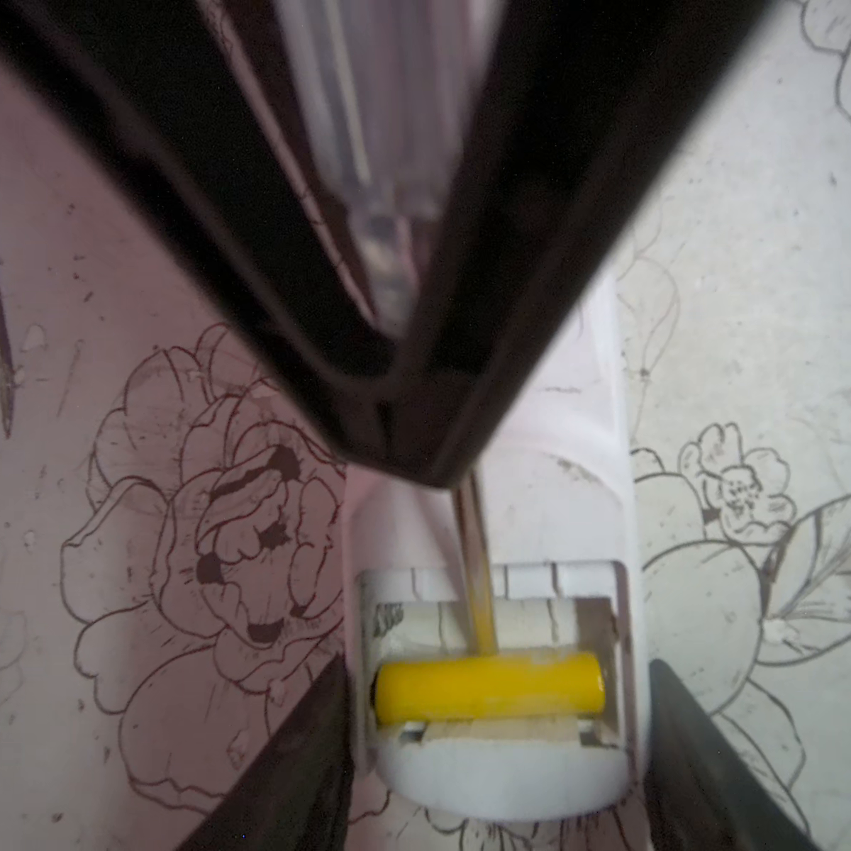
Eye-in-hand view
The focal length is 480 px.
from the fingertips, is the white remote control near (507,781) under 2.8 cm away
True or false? True
